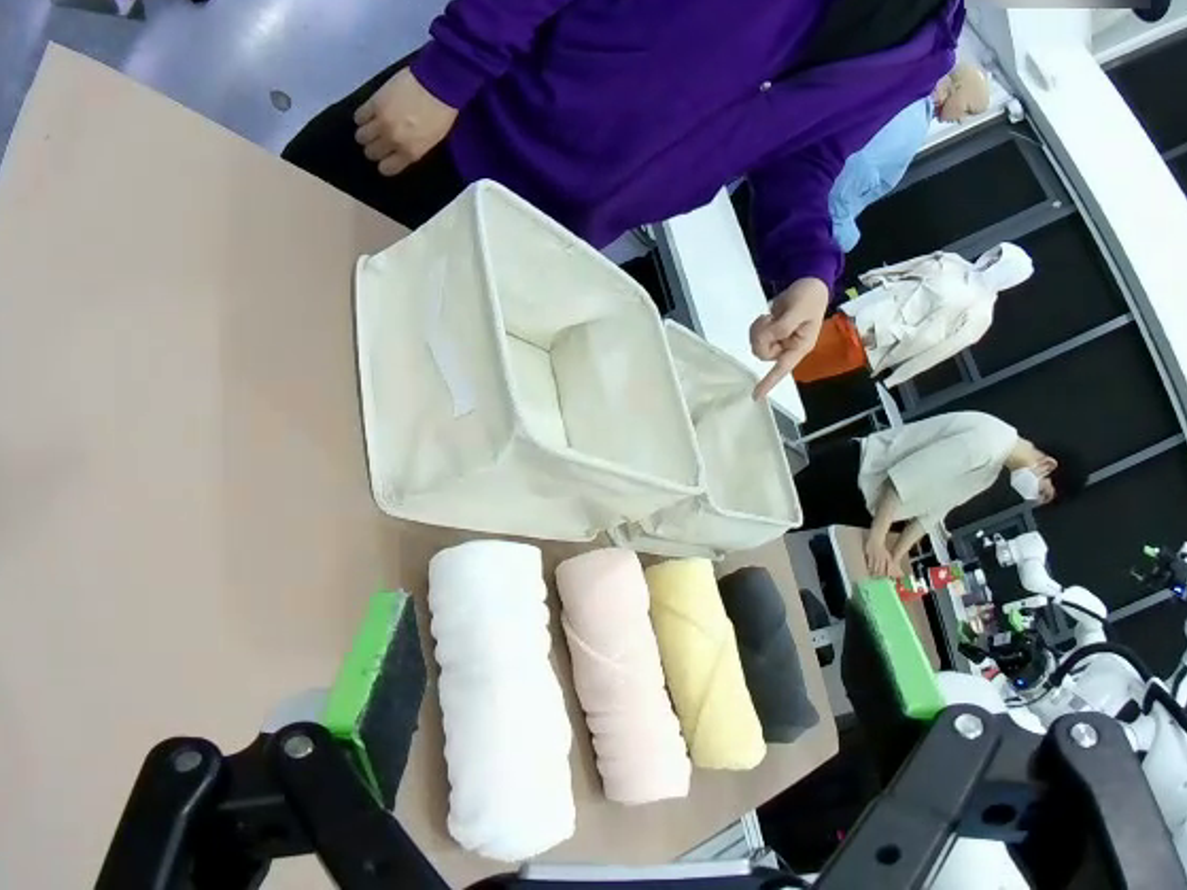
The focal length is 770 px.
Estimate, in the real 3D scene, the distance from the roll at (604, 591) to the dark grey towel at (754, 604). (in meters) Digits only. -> 0.335
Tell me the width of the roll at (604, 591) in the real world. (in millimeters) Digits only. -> 72
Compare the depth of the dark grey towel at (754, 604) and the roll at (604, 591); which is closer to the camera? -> roll
